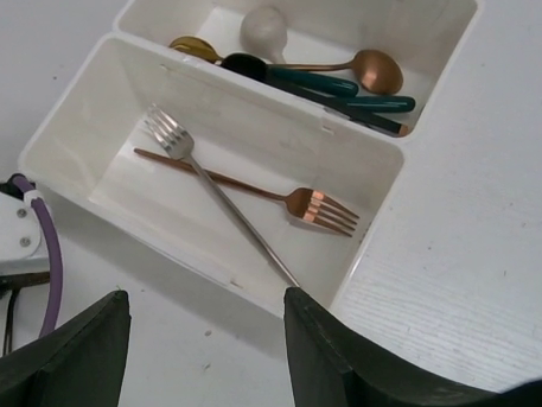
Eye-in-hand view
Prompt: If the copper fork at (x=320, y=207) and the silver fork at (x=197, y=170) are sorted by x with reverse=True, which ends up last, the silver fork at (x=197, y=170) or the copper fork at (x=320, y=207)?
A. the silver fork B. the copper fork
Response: A. the silver fork

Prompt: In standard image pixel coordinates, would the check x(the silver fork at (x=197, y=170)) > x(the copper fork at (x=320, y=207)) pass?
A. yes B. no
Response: B. no

